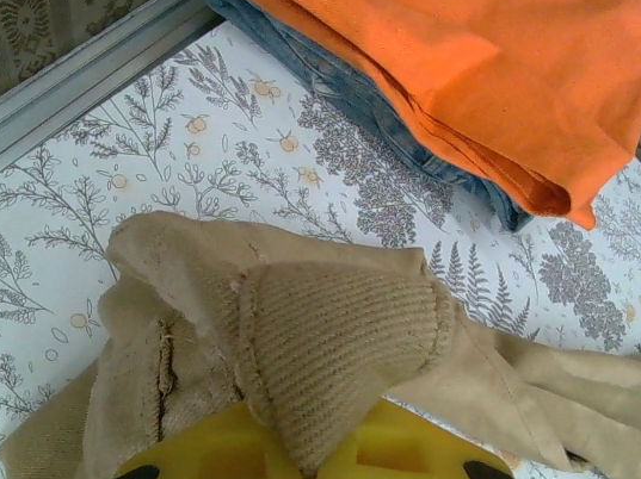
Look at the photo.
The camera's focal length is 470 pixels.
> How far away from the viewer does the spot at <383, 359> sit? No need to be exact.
I'd estimate 3 inches.
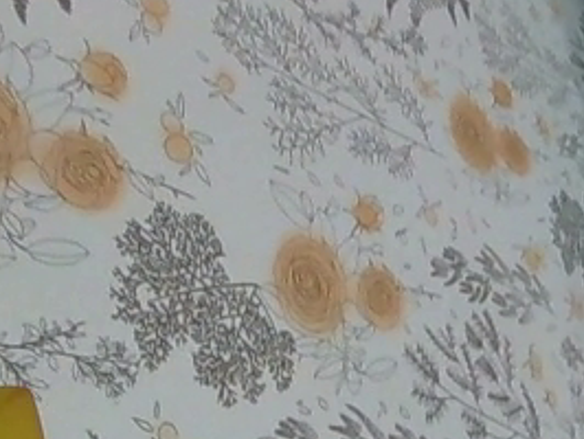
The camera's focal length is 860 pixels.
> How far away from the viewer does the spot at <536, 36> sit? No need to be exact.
I'd estimate 23 inches.
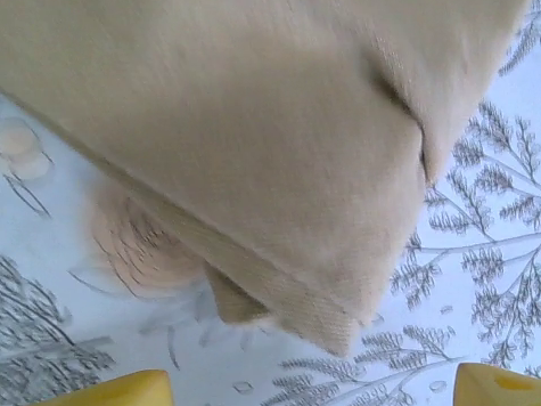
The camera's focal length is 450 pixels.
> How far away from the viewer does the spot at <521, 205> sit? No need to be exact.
I'd estimate 6 inches.
